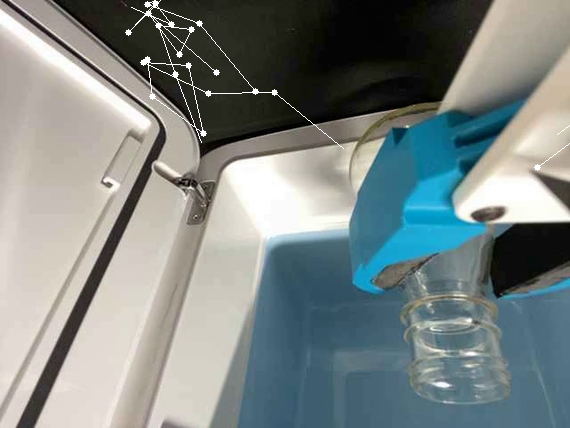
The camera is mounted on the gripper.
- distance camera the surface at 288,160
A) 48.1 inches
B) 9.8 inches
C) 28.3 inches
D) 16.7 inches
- B)
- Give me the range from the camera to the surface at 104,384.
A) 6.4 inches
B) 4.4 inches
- A)
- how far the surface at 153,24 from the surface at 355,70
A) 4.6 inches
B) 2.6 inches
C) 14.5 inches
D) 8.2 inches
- A)
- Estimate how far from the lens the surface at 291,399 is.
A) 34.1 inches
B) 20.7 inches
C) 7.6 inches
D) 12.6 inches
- D)
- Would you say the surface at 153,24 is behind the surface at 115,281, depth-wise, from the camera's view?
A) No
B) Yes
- B)
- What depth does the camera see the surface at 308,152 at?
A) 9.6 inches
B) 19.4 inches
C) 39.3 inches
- A)
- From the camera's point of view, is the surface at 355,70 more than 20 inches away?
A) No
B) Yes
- A)
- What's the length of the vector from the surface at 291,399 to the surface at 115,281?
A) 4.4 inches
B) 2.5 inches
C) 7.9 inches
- C)
